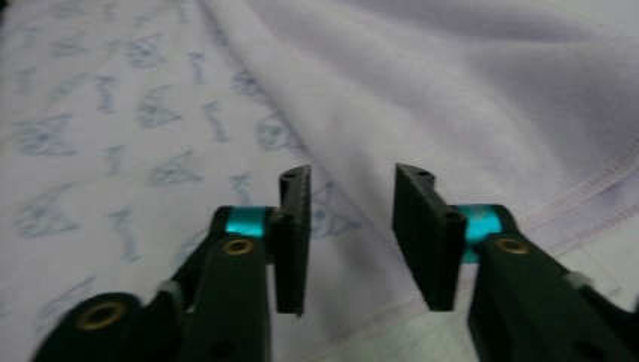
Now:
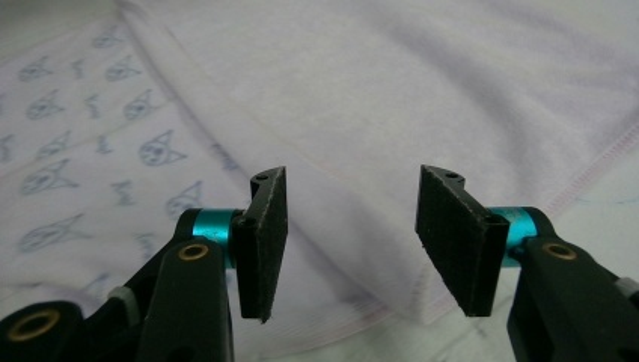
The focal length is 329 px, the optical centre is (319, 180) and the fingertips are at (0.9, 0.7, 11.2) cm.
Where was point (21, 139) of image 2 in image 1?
[41, 75]
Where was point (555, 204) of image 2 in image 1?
out of view
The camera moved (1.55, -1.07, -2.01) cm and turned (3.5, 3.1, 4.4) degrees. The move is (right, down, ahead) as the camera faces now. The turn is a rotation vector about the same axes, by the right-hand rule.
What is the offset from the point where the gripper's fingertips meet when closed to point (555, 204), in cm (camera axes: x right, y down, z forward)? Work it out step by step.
Same point in image 1: out of view, so can't triangulate
Estimated depth ≈ 17.1 cm
Right of the camera = (x - centre x) · depth / focal length = (555 - 319) · 17.1 / 329 = 12.3 cm
Down from the camera = (y - centre y) · depth / focal length = (204 - 180) · 17.1 / 329 = 1.2 cm
Offset = (right, down, depth) - fingertips = (12.3, 1.2, 17.1) - (0.9, 0.7, 11.2) = (11.4, 0.5, 5.9) cm
Between the fingers? no
